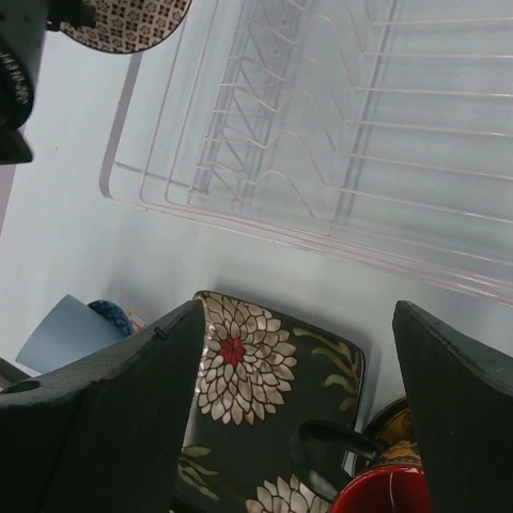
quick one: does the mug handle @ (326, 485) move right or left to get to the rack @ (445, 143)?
Right.
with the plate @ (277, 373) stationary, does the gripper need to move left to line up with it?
Yes.
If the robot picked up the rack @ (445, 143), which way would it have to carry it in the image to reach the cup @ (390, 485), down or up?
Down.
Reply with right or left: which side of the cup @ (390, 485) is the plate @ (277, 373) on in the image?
Left.
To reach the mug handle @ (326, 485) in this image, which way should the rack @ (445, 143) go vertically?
Down.
